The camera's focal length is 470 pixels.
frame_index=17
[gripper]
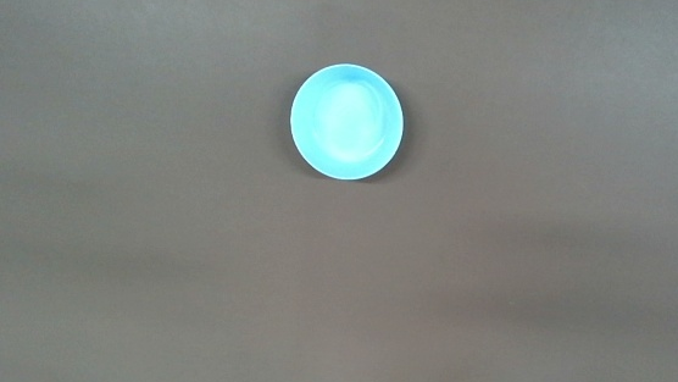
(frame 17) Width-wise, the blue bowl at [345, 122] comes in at 124mm.
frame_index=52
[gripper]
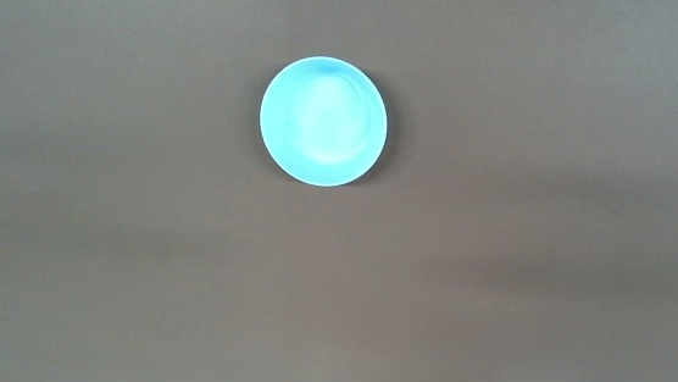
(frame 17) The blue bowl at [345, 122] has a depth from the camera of 542mm.
